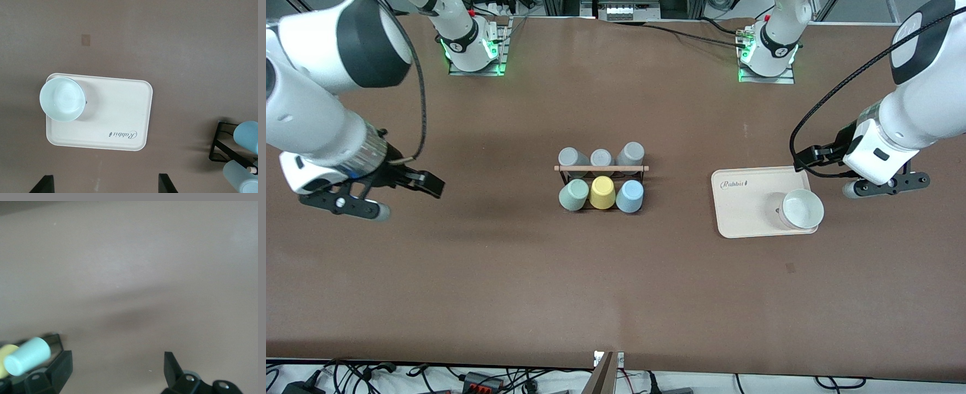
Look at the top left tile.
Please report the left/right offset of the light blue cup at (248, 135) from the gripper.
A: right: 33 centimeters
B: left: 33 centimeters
A
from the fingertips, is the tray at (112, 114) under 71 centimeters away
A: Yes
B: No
A
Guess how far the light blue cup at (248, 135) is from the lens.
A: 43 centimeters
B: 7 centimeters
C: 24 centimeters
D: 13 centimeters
A
